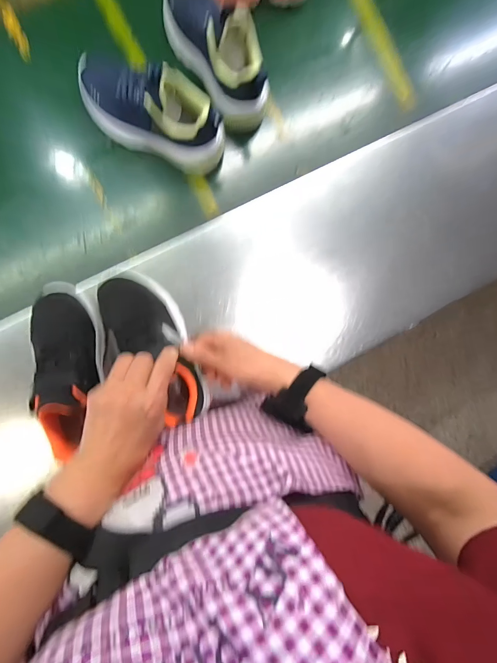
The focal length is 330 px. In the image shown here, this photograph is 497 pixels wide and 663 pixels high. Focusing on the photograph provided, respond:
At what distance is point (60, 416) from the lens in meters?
0.341

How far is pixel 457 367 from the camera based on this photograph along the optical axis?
4.228 feet

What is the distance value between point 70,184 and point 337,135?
15.57 inches

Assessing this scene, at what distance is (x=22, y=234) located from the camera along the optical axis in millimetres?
463

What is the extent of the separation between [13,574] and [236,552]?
17.4 centimetres

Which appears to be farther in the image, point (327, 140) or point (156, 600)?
point (327, 140)

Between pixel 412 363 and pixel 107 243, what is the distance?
1.171 meters

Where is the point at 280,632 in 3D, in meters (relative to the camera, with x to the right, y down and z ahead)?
(0.015, 0.136, 0.149)

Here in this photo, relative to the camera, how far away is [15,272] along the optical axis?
45.8cm

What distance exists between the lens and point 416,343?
1.251 m

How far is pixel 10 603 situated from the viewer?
0.747 ft

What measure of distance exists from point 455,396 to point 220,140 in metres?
1.315

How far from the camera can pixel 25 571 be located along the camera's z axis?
240mm

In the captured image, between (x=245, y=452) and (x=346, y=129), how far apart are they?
0.479 metres

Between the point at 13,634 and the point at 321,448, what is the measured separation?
27.6 cm

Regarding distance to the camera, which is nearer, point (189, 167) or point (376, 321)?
point (189, 167)

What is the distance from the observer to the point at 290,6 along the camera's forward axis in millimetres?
473

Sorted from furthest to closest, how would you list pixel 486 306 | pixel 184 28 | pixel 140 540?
pixel 486 306 > pixel 184 28 > pixel 140 540

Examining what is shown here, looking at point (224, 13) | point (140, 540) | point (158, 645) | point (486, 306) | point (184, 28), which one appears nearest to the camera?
point (158, 645)

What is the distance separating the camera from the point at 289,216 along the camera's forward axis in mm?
1200

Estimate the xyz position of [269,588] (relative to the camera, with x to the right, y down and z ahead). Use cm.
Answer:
(1.1, 12.9, 16.6)

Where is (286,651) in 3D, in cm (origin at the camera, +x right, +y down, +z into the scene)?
(1.6, 13.8, 14.3)

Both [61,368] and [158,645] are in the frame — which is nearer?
[158,645]
